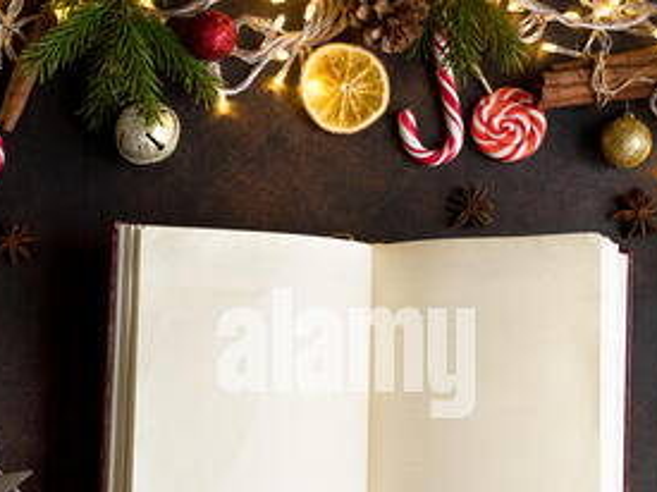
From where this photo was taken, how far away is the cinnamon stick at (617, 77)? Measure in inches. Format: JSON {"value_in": 38}
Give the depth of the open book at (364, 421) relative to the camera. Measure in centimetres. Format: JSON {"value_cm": 93}
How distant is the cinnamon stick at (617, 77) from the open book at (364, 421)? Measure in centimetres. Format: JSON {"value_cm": 27}
